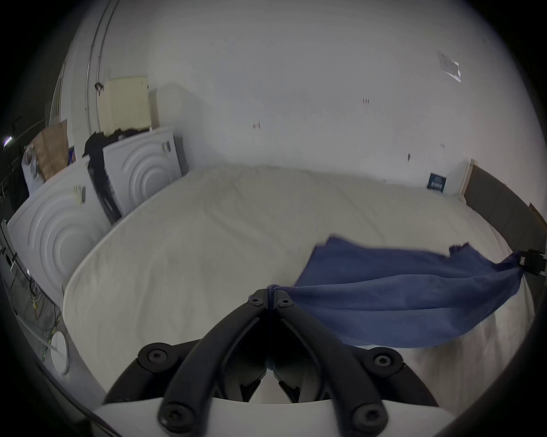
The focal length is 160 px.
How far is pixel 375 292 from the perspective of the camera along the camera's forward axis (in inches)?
9.88

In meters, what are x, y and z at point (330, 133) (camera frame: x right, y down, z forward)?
(0.329, -0.498, 0.818)

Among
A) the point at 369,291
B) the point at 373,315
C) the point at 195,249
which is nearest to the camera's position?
the point at 373,315

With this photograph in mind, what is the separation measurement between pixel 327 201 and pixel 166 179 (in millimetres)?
1020

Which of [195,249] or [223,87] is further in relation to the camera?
[223,87]

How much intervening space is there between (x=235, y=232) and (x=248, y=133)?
0.77 m

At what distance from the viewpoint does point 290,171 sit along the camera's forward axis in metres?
0.86

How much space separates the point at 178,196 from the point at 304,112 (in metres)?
0.80

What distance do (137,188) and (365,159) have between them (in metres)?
1.37

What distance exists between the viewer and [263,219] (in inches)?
18.88

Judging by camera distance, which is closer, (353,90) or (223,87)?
(353,90)

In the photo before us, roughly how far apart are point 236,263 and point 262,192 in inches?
14.20

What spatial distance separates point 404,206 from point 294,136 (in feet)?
2.29

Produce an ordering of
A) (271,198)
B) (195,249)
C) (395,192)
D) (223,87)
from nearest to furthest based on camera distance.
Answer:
(195,249)
(271,198)
(395,192)
(223,87)

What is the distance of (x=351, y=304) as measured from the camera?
0.810 feet

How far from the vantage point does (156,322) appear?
0.22m

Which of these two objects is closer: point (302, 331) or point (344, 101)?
point (302, 331)

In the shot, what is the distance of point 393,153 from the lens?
76.2 centimetres

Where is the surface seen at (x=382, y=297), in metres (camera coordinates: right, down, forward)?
(0.209, 0.150, 0.244)

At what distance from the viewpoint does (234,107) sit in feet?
2.80

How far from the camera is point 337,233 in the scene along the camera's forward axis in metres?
0.42

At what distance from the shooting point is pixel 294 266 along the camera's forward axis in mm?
339

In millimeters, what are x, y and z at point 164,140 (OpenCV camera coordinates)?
(-725, -528, 834)
